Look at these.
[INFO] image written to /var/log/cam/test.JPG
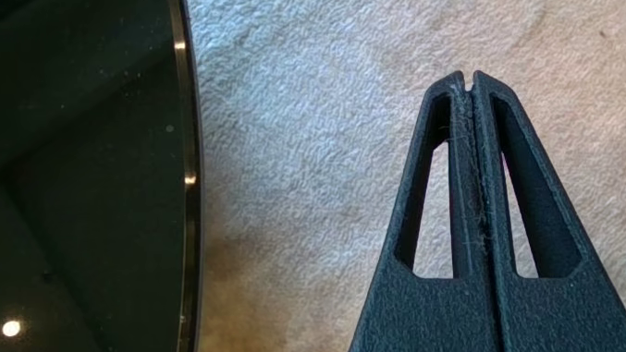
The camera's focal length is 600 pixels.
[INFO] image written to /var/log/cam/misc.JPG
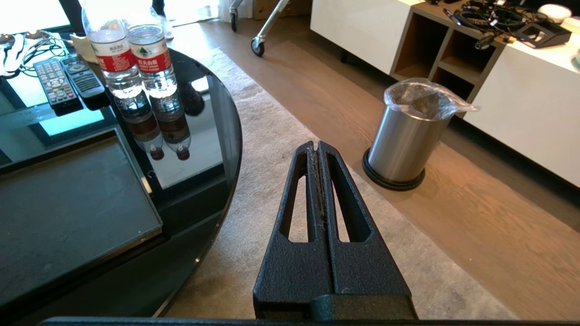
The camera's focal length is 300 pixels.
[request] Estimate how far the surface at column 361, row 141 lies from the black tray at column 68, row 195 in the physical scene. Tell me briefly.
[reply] It comes to 1010mm.
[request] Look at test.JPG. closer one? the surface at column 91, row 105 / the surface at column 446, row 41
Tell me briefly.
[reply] The surface at column 91, row 105, I think.
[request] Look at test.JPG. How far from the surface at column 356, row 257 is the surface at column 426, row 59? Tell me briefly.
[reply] approx 229mm
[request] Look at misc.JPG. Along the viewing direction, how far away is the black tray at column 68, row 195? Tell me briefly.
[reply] Maybe 437mm.
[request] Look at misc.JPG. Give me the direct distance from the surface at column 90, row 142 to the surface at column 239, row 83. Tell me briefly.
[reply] ~1027mm
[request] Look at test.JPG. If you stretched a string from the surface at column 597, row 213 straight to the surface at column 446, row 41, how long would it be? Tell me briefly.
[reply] Roughly 250mm.
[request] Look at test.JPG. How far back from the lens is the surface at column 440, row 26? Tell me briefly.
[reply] Somewhere near 645mm.
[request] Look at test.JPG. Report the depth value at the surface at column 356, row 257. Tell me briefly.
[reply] 658mm from the camera.
